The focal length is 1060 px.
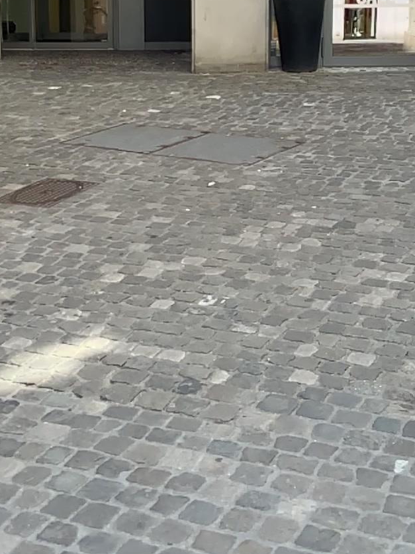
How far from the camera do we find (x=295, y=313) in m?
3.80

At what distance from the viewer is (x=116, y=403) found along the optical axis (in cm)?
316

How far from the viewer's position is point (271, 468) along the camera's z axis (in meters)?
2.79

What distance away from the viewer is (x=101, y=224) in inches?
192

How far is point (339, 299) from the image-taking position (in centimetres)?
393

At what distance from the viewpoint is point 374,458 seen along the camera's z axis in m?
2.81

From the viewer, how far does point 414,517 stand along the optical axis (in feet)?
8.37

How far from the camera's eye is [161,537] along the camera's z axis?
2.51m

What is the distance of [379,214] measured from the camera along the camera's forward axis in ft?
16.0
